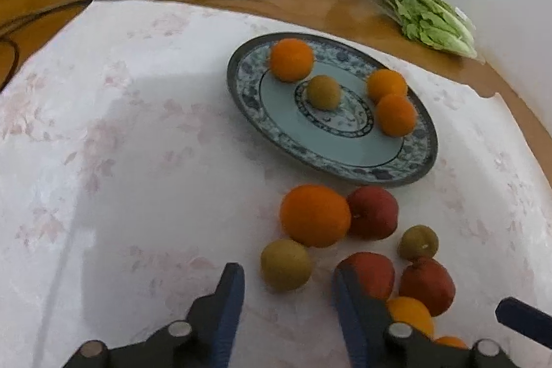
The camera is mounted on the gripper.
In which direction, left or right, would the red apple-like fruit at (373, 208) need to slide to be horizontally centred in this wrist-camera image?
left
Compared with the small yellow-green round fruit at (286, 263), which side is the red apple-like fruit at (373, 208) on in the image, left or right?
right
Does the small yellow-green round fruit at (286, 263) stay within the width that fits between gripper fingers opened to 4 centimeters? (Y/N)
Y
